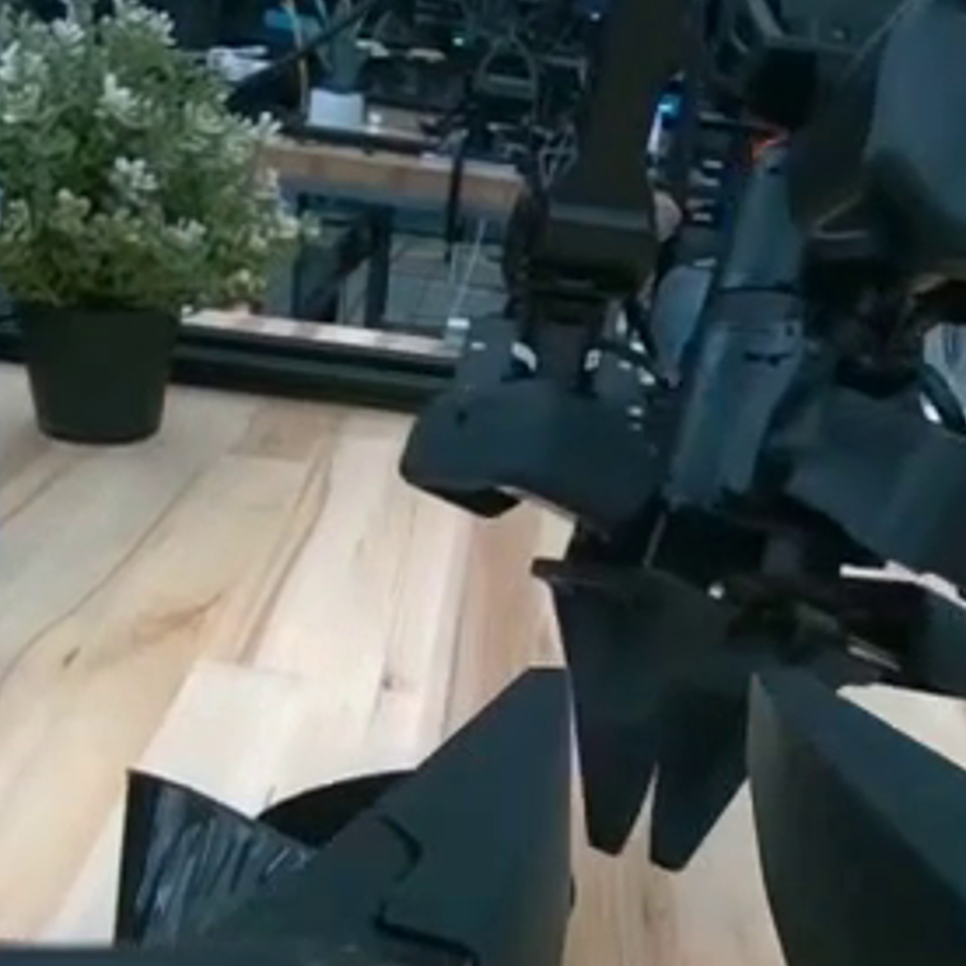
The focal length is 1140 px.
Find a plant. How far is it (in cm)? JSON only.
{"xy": [71, 113], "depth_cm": 52.1}
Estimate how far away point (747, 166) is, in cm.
27.7
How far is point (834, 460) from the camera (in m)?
0.267
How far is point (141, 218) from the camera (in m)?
0.529
